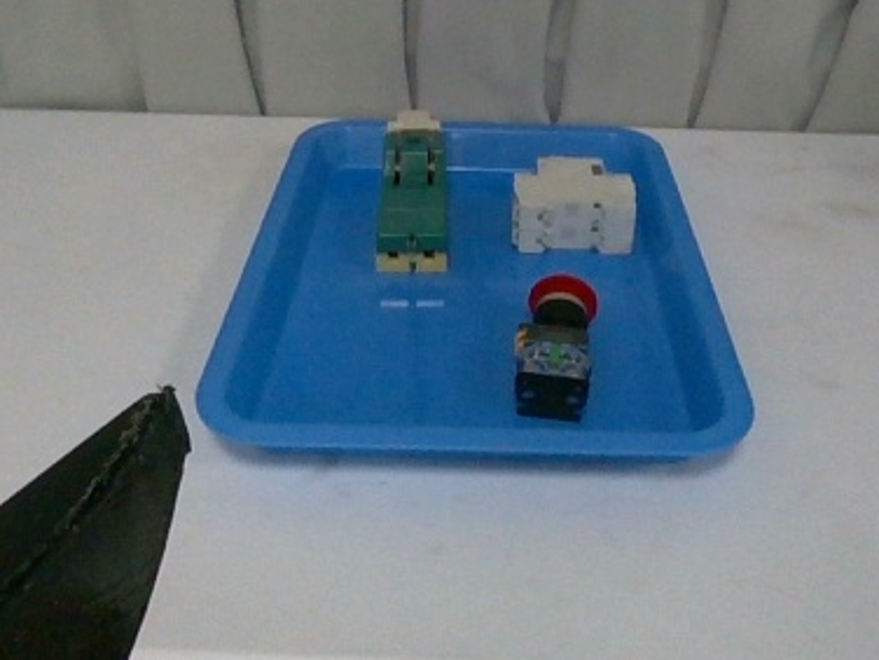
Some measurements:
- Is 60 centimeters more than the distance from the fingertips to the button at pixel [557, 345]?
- Yes
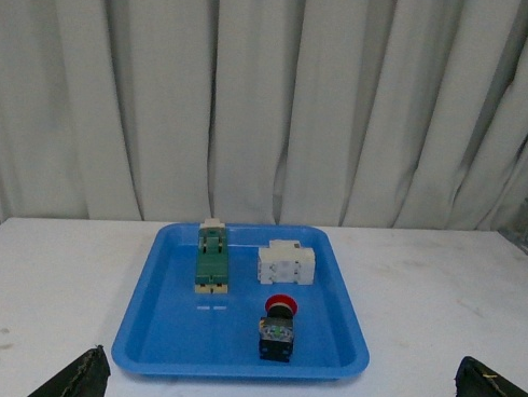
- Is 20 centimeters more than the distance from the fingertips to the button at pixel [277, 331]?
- No
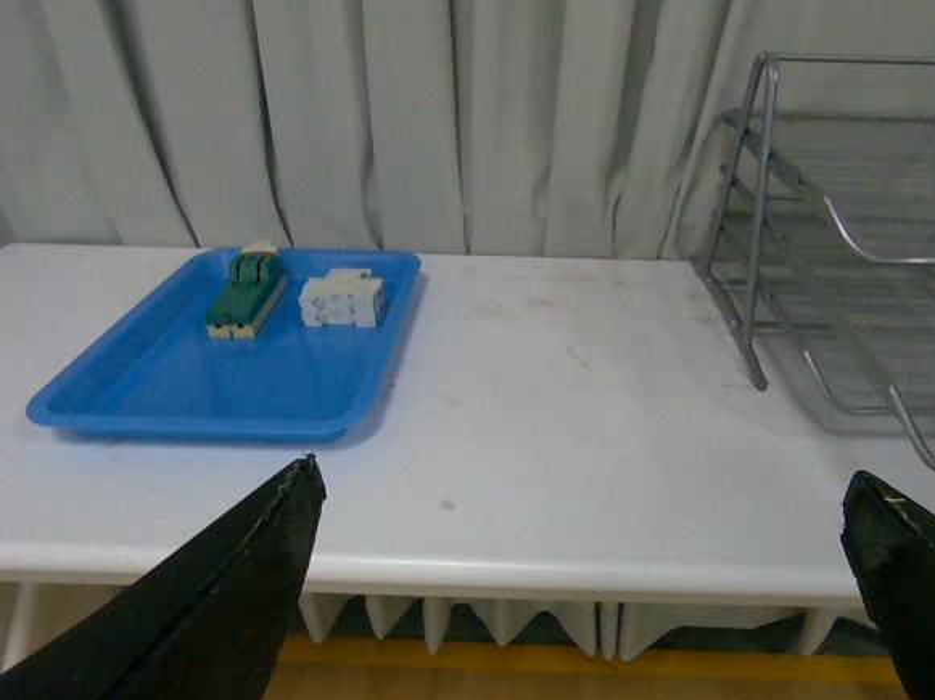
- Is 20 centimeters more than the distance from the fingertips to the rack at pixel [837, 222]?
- No
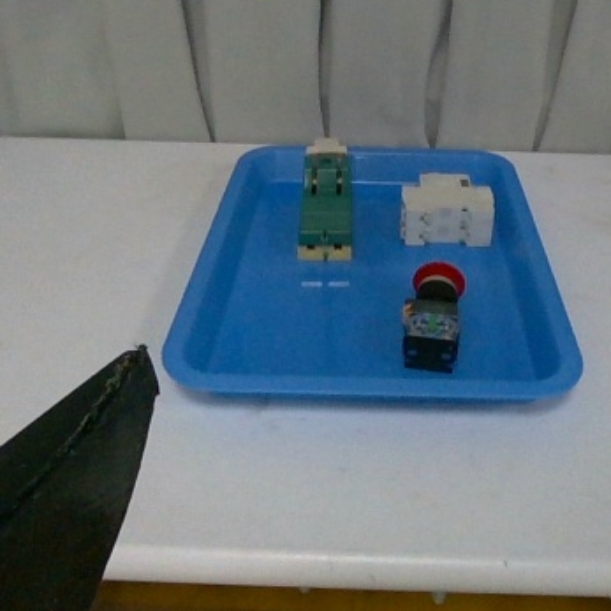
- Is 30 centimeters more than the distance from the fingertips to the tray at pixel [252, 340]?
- No
